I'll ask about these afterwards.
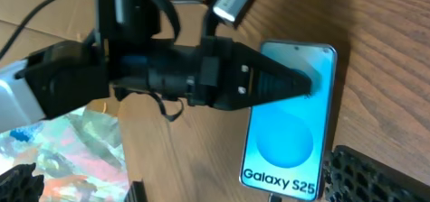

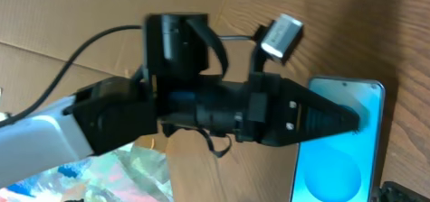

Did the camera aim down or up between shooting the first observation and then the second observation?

up

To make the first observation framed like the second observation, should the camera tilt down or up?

up

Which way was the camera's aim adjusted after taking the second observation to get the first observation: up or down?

down

